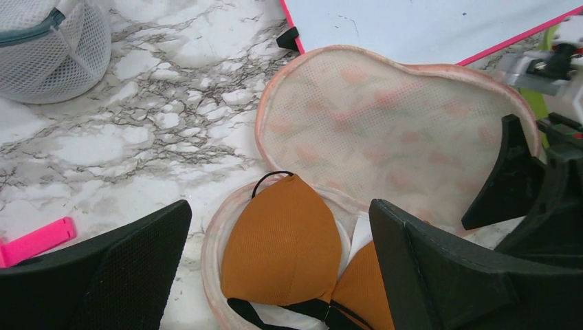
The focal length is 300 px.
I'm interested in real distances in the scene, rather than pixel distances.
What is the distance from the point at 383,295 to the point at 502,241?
0.393 ft

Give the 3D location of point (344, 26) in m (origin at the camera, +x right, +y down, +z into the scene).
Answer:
(0.062, -0.174, 0.362)

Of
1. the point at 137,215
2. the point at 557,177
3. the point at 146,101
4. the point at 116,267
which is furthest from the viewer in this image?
the point at 146,101

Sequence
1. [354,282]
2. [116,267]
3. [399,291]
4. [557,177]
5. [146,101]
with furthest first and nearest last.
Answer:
[146,101], [354,282], [557,177], [399,291], [116,267]

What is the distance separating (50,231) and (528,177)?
1.636 feet

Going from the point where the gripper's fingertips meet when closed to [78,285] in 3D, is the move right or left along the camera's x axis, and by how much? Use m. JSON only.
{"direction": "left", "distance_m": 0.044}

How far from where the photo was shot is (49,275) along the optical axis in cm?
6.2

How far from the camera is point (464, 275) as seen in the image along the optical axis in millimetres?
70

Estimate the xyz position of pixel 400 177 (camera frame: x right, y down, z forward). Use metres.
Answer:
(0.132, 0.011, 0.370)

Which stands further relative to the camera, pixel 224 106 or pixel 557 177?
pixel 224 106

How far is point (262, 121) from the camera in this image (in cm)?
36.5

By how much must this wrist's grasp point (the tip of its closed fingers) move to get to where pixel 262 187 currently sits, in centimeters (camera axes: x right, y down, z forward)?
(-2.9, 0.3, 19.4)

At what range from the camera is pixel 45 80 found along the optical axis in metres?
0.327

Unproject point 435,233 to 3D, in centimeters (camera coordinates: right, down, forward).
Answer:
(4.6, 2.1, 9.7)

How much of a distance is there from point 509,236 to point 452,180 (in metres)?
0.135

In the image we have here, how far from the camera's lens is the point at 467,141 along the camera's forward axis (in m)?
0.336

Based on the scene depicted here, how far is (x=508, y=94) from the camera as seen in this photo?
0.298 metres

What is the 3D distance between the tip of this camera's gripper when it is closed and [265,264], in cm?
15.4

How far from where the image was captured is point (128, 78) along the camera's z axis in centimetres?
38.8

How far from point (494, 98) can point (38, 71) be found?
478 mm

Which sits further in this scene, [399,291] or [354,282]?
[354,282]

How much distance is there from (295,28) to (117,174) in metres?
0.284

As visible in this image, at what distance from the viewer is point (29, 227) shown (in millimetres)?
330

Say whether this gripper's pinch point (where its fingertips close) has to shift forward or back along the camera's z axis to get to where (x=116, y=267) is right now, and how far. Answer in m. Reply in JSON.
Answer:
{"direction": "back", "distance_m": 0.063}

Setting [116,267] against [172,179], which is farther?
[172,179]

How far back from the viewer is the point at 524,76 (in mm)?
214

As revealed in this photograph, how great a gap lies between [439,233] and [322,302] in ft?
0.795
